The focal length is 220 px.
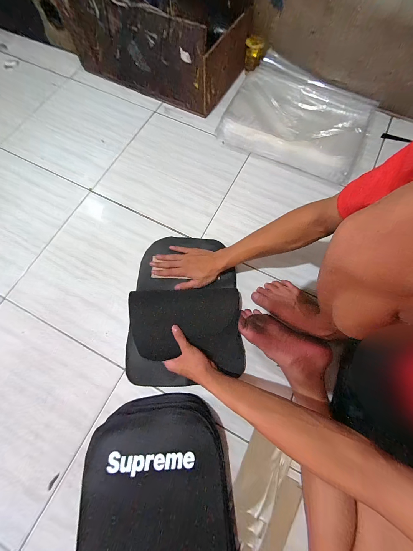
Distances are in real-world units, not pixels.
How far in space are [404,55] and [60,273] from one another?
1218 mm

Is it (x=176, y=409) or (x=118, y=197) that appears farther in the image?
(x=118, y=197)

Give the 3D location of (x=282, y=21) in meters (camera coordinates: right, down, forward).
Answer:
(0.246, -0.820, 0.704)

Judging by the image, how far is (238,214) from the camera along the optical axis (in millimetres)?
675

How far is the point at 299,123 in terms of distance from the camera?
72.4 centimetres

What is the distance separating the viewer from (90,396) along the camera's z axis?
20.33 inches

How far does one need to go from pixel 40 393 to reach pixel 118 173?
25.90 inches

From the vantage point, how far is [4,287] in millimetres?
589

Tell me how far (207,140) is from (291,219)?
51.1 cm

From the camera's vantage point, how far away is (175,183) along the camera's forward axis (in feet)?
2.337

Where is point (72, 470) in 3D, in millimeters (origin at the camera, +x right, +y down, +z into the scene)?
(-286, 415, 466)

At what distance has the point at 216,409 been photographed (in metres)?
0.524

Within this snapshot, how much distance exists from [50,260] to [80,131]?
0.489 meters

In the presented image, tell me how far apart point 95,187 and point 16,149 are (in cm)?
32.8

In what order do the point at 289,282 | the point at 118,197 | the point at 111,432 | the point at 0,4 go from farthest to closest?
the point at 0,4 > the point at 118,197 > the point at 289,282 > the point at 111,432

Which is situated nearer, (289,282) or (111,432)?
(111,432)

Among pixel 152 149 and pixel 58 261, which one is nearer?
pixel 58 261

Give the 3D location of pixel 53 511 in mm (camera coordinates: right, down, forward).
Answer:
(-314, 484, 447)

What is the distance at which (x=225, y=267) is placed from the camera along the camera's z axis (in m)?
0.549

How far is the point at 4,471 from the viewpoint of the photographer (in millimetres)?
469

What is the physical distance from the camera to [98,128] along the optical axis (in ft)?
2.543

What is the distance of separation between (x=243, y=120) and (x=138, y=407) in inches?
35.13

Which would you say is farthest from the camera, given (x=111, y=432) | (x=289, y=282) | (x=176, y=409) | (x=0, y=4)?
(x=0, y=4)
